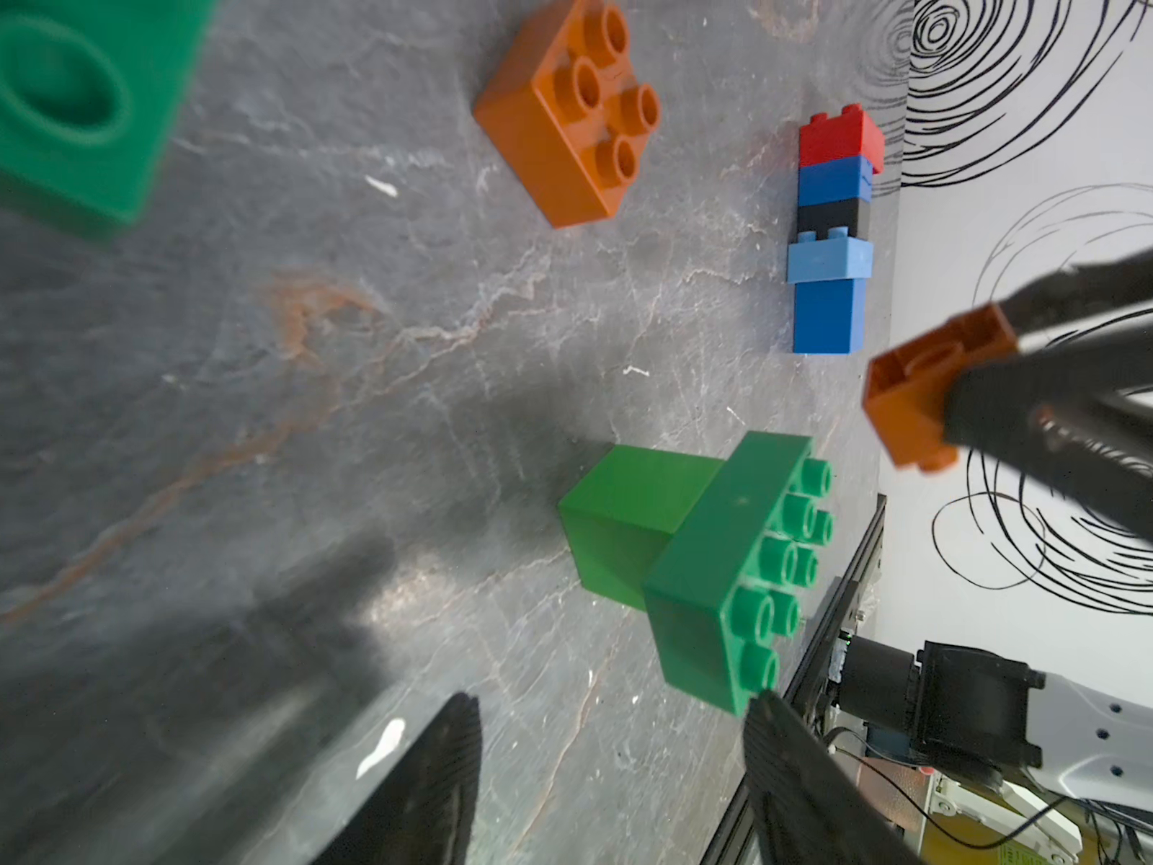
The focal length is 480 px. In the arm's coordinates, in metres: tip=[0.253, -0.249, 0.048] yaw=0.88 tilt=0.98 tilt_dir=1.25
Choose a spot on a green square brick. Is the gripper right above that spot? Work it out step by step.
Green square brick: pixel (55, 82)
Where the gripper would land: (477, 641)
Offset right in the image ≈ -0.059 m
Offset up in the image ≈ 0.089 m
Image right, in the arm's axes = (cos(yaw), sin(yaw)) = (cos(0.88), sin(0.88)) = (0.637, 0.771)
Image up, in the arm's axes = (-sin(yaw), cos(yaw)) = (-0.771, 0.637)
Move = offset right × image right + offset up × image up = -0.059 × (0.637, 0.771) + 0.089 × (-0.771, 0.637) = (-0.106, 0.011) m
Goal = tip + move = (0.253, -0.249) + (-0.106, 0.011) = (0.147, -0.238) m
Length of the move = √((-0.106)² + 0.011²) = 0.107 m
Lined up (within 0.02 m)? 0.107 ≥ 0.02, so no
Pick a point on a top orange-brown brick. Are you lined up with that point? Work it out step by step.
Top orange-brown brick: pixel (565, 112)
Where the gripper would land: (477, 641)
Offset right in the image ≈ 0.013 m
Offset up in the image ≈ 0.110 m
Image right, in the arm's axes = (cos(yaw), sin(yaw)) = (cos(0.88), sin(0.88)) = (0.637, 0.771)
Image up, in the arm's axes = (-sin(yaw), cos(yaw)) = (-0.771, 0.637)
Move = offset right × image right + offset up × image up = 0.013 × (0.637, 0.771) + 0.110 × (-0.771, 0.637) = (-0.077, 0.080) m
Goal = tip + move = (0.253, -0.249) + (-0.077, 0.080) = (0.176, -0.169) m
Length of the move = √((-0.077)² + 0.080²) = 0.111 m
Lined up (within 0.02 m)? 0.111 ≥ 0.02, so no
